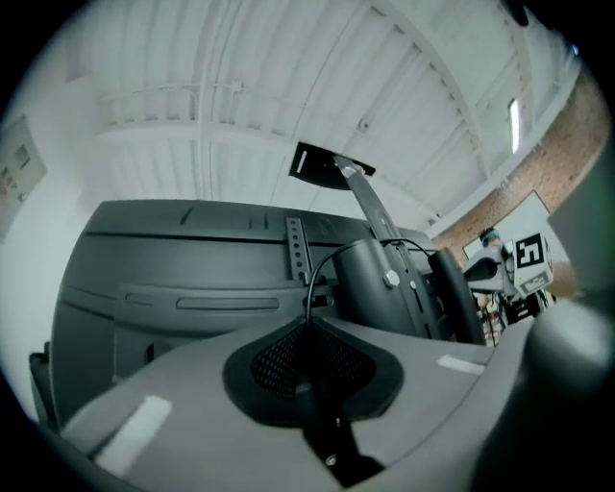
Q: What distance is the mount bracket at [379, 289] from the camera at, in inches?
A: Approx. 4in
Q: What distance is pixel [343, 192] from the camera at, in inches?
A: Approx. 75in
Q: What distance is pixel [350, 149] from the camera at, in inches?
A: Approx. 54in
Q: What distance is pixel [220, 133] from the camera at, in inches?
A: Approx. 35in
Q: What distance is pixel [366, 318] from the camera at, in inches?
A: Approx. 4in
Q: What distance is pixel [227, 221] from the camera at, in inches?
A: Approx. 10in
